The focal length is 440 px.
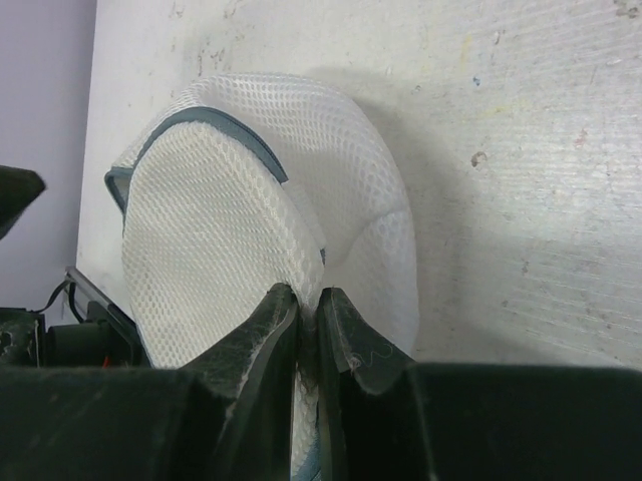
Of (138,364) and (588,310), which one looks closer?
(588,310)

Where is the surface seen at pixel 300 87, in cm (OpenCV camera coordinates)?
(-0.8, -6.2, 17.7)

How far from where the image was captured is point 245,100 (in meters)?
0.176

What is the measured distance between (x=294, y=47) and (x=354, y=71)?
0.202ft

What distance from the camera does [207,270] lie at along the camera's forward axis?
7.81 inches

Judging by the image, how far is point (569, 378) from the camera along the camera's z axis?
3.4 cm

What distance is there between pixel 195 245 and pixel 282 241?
76 millimetres

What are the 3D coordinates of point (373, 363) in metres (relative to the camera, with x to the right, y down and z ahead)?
(0.010, 0.023, 0.081)

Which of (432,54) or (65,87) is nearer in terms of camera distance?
(432,54)

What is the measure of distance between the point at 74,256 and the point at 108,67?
0.334 metres

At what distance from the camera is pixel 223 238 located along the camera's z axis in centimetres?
18.2

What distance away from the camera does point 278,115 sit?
170 millimetres

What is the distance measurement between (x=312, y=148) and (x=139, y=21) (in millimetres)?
456

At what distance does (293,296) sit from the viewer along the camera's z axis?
13.1cm

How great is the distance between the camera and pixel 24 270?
2.310 ft

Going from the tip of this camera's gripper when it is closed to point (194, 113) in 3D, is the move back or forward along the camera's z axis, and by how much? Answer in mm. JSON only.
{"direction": "forward", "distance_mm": 21}

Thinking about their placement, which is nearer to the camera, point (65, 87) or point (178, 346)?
point (178, 346)

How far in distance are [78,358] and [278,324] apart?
1.529ft

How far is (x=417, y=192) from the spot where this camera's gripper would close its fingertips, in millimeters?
74

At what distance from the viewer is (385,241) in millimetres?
164

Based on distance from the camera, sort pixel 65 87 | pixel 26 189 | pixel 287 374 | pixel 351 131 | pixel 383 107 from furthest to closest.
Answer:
pixel 65 87, pixel 26 189, pixel 383 107, pixel 351 131, pixel 287 374

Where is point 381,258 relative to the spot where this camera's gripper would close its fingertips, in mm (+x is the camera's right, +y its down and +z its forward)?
(28, -11, 15)

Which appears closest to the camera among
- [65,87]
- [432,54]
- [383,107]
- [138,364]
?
[432,54]

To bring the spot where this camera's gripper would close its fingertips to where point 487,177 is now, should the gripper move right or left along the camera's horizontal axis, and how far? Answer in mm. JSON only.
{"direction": "right", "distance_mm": 68}

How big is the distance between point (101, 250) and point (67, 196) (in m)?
0.208

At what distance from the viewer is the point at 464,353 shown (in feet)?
0.559

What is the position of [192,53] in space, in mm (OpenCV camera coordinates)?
(-115, -167, 384)
